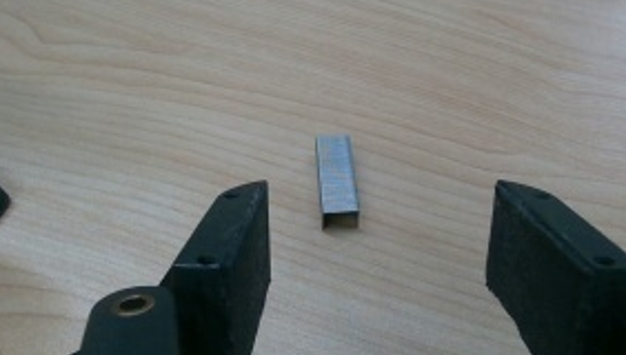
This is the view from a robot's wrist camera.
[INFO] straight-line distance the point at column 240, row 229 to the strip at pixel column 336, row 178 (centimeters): 9.0
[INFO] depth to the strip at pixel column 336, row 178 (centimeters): 16.9
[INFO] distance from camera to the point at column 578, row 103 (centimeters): 20.6
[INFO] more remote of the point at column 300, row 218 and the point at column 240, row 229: point at column 300, row 218
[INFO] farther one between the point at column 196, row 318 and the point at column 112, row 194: point at column 112, row 194
